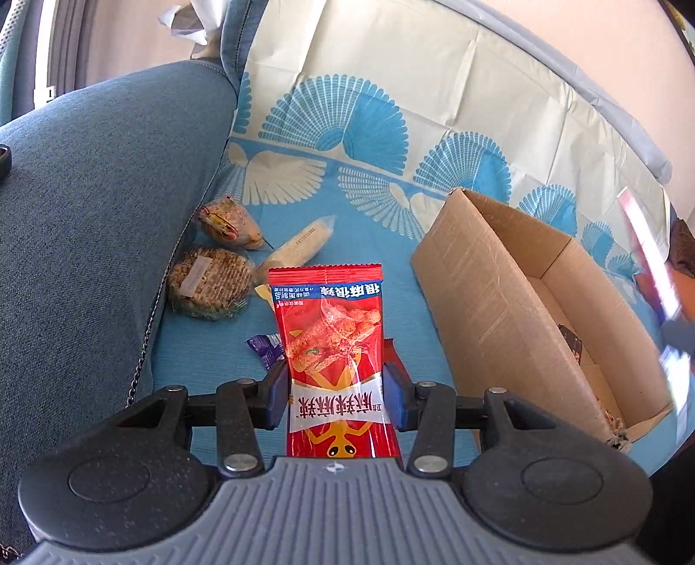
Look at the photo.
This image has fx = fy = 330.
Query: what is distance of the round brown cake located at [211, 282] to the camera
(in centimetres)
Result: I'd estimate 27.8 centimetres.
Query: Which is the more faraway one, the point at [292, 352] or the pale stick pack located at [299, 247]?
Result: The pale stick pack located at [299, 247].
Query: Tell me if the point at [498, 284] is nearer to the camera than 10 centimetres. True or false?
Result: false
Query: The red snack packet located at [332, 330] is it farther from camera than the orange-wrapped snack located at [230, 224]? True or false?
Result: false
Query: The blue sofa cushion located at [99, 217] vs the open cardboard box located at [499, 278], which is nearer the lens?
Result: The blue sofa cushion, by the look of it.
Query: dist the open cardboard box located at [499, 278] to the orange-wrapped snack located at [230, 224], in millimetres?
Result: My estimate is 267 millimetres.
